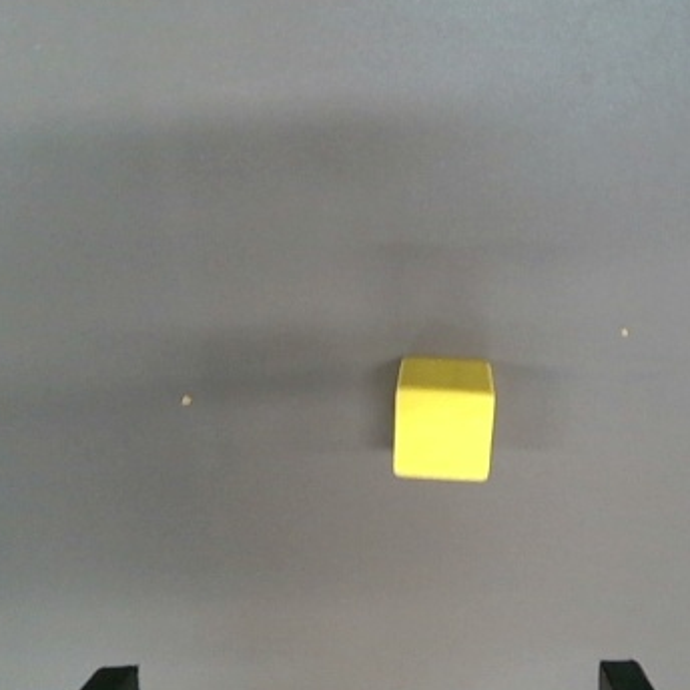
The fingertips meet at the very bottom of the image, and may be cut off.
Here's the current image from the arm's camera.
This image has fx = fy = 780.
Prompt: Lateral shift needed to align the end effector with the yellow block at x=446, y=392?
Response: 2.5 centimeters to the right.

Prompt: How far ahead of the fingertips is the yellow block at x=446, y=392, measured along the gripper's pointing direction?
Response: ~23.0 centimeters.

